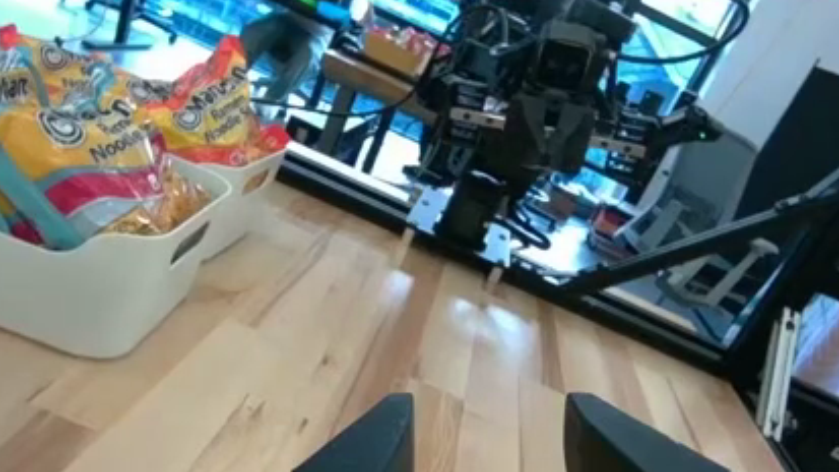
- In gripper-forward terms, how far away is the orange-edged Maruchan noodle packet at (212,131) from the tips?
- 389 mm.
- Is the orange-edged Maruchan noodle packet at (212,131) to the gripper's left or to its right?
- Left.
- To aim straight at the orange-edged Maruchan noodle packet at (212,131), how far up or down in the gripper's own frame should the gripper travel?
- Up by 15 mm.
